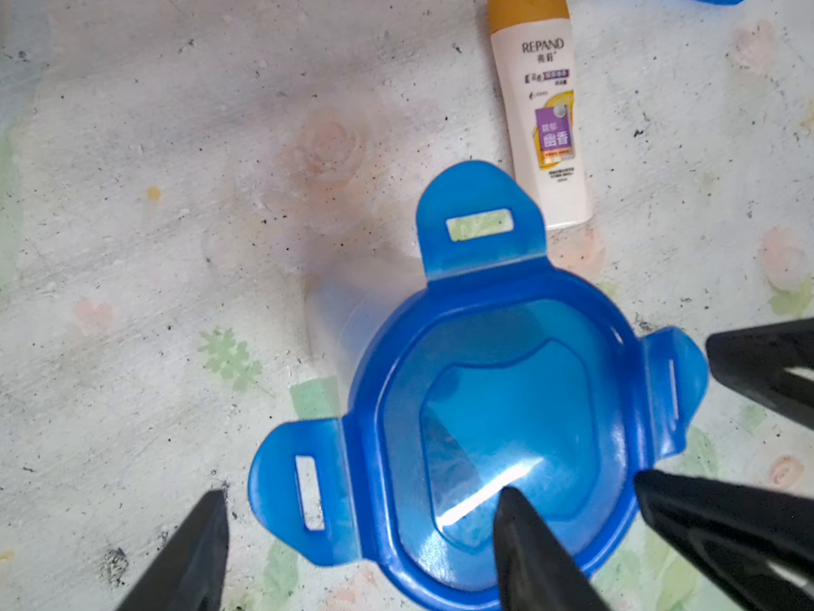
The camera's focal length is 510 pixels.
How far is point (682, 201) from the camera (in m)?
0.31
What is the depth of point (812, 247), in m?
0.34
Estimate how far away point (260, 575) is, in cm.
25.9
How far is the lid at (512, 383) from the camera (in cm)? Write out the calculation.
Actual size ≈ 8.2 cm
Edges: (387, 578), (581, 278)
Size in the image = √((581 − 387)² + (578 − 278)²) = 357 px
Distance from the camera = focal length × actual size ÷ size in the image = 510 × 8.2 ÷ 357 = 11.7 cm
